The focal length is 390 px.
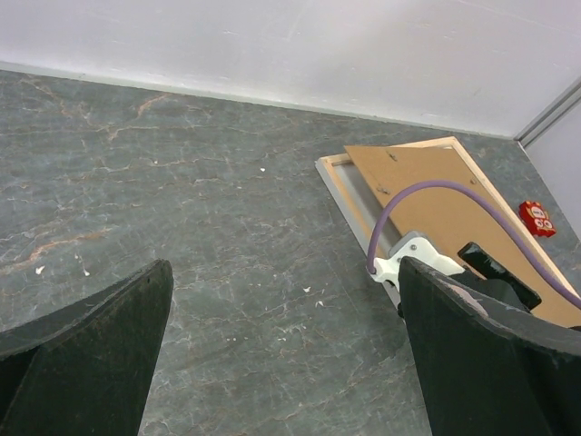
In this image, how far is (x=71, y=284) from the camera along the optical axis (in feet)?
1.414

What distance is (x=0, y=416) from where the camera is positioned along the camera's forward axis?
60mm

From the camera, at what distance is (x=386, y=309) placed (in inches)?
21.30

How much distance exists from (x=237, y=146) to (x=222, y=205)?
0.119 m

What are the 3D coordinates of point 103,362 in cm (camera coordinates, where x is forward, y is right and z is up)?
(9.3, -4.5, -3.5)

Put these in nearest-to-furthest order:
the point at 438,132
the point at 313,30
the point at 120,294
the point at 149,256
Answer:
the point at 120,294
the point at 149,256
the point at 313,30
the point at 438,132

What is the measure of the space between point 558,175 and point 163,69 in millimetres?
833

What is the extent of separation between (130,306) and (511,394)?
9.3cm

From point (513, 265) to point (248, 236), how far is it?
43.4 centimetres

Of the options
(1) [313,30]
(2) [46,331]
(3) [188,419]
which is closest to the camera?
(2) [46,331]

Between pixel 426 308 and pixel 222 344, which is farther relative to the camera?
pixel 222 344

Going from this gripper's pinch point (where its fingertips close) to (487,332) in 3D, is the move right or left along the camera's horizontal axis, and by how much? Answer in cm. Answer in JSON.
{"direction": "right", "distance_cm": 4.4}

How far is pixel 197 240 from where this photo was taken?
50.9 centimetres

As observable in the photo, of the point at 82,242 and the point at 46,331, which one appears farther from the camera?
the point at 82,242

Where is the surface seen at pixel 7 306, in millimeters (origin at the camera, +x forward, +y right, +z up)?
(400, -292, -91)

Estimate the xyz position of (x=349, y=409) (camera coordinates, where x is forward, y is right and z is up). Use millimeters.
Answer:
(451, 67, -221)

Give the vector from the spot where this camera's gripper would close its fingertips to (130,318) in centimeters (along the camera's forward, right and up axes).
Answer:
(-4.1, -4.2, -0.9)

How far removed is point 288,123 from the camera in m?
0.688

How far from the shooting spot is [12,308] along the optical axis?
40.1 cm

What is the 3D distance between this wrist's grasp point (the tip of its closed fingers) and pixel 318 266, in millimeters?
400

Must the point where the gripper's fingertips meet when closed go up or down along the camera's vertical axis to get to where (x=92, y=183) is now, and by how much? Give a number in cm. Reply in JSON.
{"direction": "up", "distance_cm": 6.3}

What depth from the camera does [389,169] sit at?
25.43 inches

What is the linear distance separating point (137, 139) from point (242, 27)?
23.5 centimetres

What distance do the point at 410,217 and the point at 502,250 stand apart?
179 mm

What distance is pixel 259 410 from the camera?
421 millimetres

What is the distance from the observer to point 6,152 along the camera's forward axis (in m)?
0.493

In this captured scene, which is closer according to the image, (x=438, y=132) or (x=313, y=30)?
(x=313, y=30)
